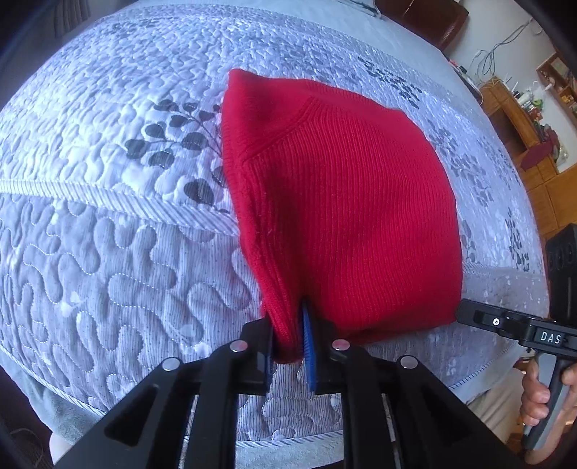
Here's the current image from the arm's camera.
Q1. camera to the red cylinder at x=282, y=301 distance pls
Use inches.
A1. Not visible

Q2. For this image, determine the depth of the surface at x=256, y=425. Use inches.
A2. 4.2

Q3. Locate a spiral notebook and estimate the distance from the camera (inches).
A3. Not in the image

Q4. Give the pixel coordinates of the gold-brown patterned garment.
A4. Gold-brown patterned garment not found

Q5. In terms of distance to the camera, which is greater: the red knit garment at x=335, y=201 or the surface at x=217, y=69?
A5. surface at x=217, y=69

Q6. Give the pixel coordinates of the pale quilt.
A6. x=107, y=224

